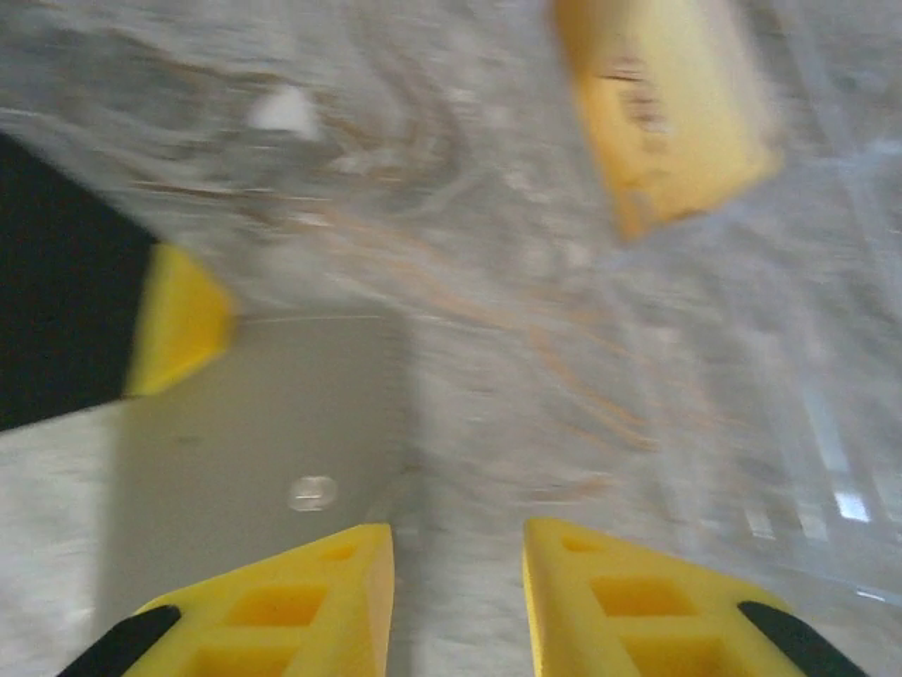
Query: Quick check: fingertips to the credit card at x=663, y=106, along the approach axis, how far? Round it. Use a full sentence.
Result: Along where the gripper points, the separation between its tips and the credit card at x=663, y=106 is 8 centimeters.
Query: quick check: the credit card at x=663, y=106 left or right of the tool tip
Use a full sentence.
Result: Horizontally, the credit card at x=663, y=106 is offset from the gripper to the right.
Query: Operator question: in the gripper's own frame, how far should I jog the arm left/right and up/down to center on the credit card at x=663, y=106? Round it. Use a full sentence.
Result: The alignment correction needed for the credit card at x=663, y=106 in the gripper frame is 5 centimeters to the right and 7 centimeters up.
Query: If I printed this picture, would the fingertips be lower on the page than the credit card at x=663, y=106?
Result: Yes.
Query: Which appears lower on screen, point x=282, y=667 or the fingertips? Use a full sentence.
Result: In the image, point x=282, y=667 appears lower than the fingertips.
